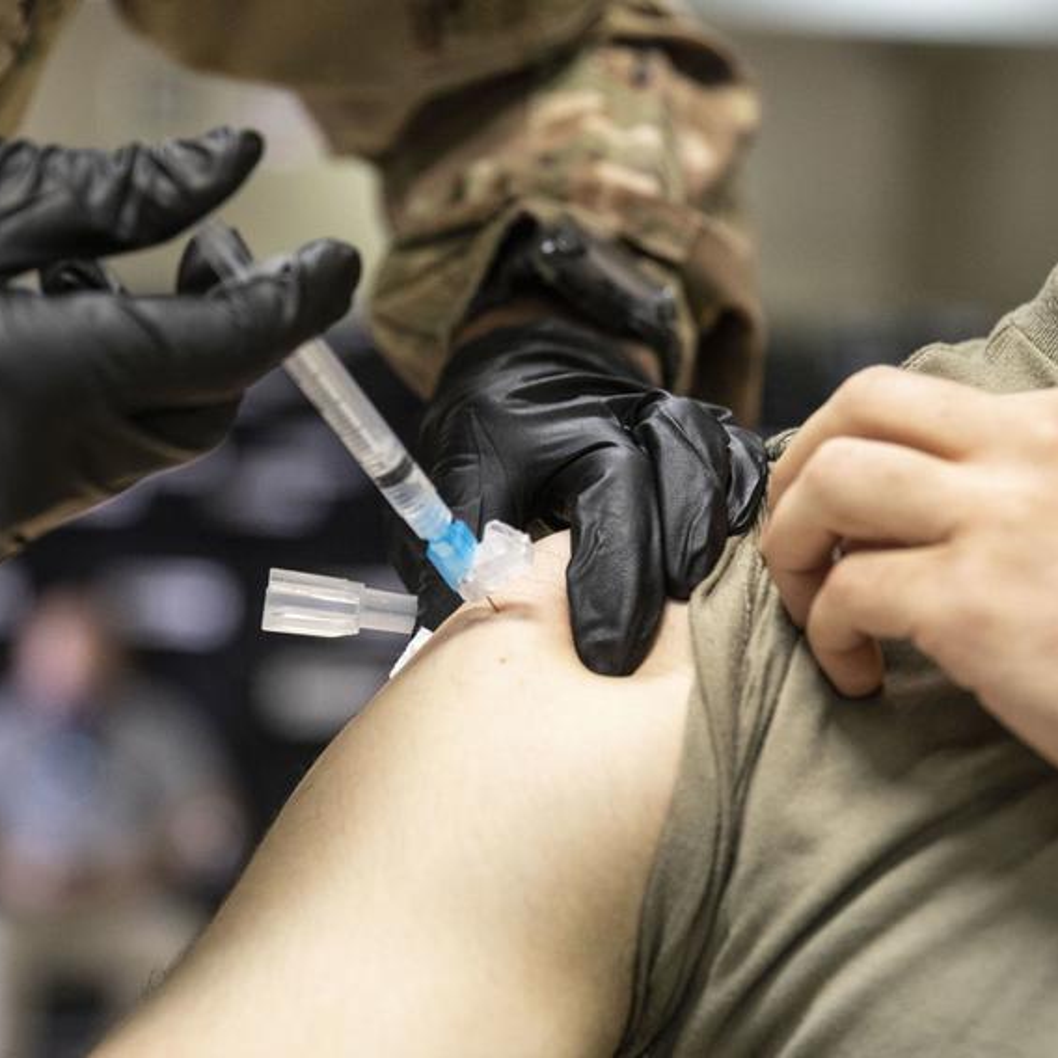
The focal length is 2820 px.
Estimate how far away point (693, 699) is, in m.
0.601
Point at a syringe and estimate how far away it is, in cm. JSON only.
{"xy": [379, 447], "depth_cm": 64.0}
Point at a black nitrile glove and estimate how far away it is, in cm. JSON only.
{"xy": [587, 475], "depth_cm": 68.4}
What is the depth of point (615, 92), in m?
0.924
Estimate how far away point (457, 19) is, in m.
0.927
